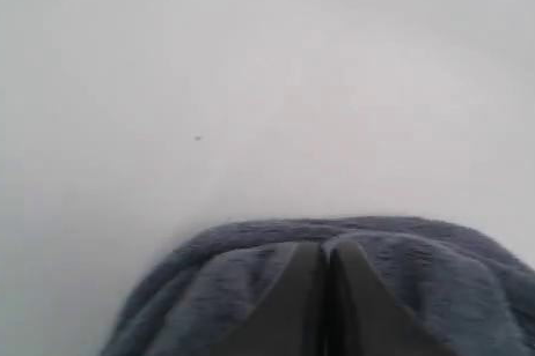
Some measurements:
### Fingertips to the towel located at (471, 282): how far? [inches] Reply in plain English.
2.5 in away.

